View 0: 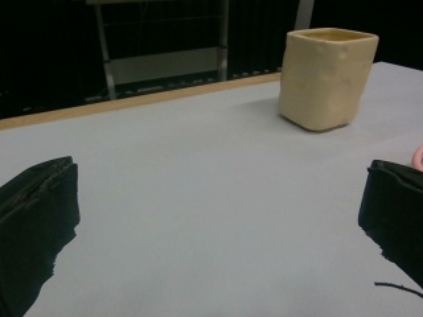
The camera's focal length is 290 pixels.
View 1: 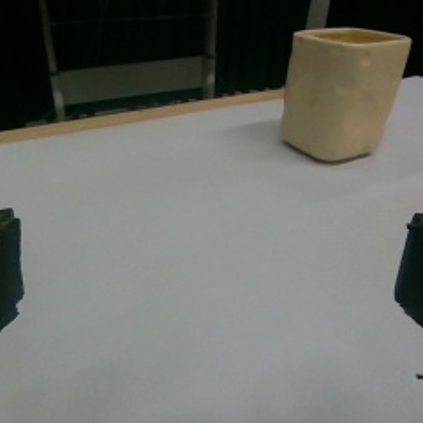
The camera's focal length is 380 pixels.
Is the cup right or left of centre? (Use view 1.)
Right
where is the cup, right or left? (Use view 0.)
Right
